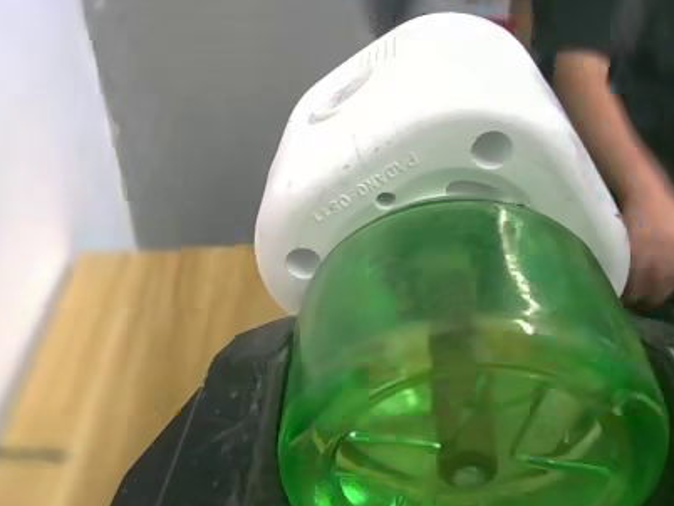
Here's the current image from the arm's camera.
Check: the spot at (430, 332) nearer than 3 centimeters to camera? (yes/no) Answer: no
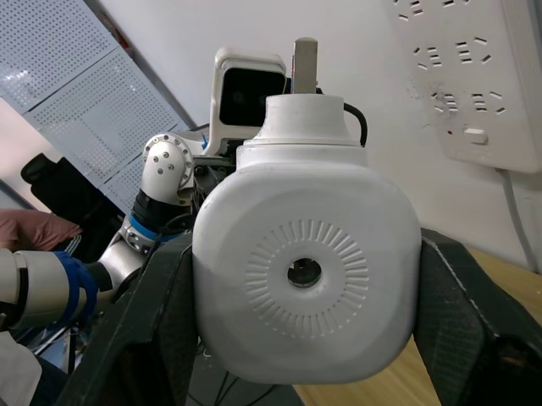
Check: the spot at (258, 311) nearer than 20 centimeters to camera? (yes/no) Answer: yes
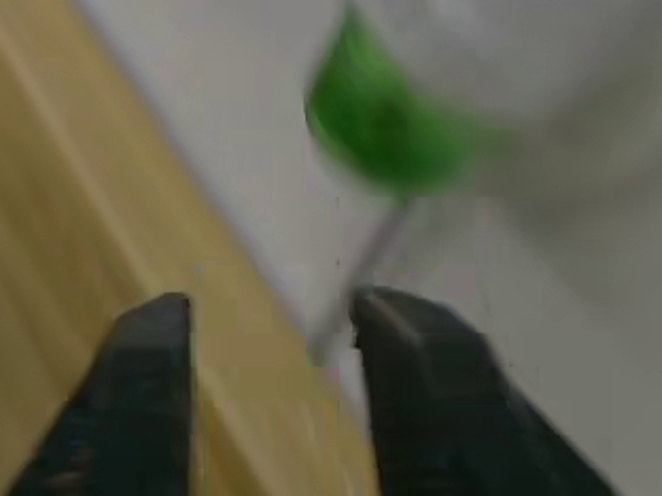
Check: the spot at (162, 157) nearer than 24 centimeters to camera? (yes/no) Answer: no
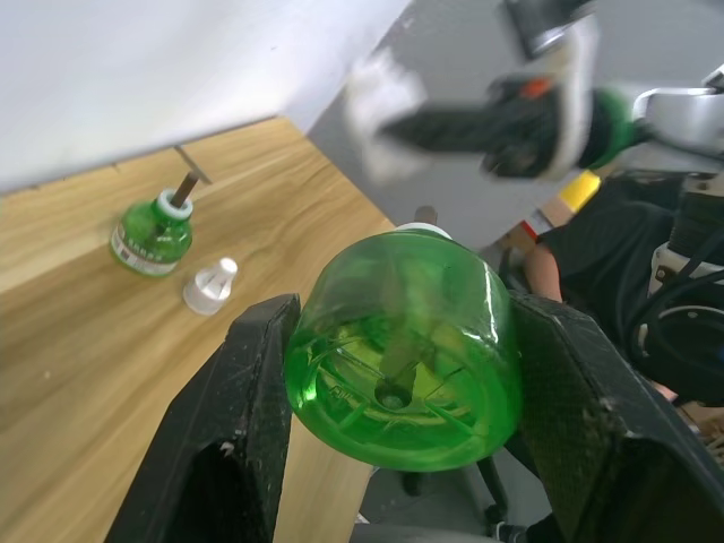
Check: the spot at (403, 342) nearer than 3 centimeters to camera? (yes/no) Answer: no
